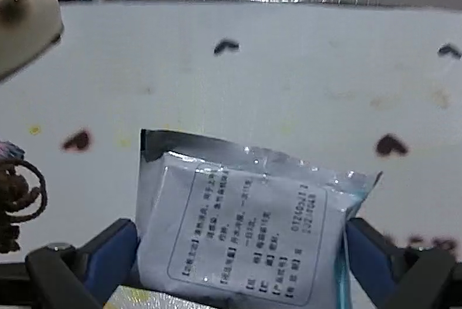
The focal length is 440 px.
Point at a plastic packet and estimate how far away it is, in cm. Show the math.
Position in the image: (242, 228)
Endpoints: (137, 204), (345, 252)
Size in the image = √((345 - 137)² + (252 - 204)²) = 213 px
Real size ≈ 6.5 cm
Distance = focal length × real size / size in the image = 440 × 6.5 / 213 = 13.4 cm
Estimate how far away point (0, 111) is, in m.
0.45
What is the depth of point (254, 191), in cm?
13.0
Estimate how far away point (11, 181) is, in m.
0.19
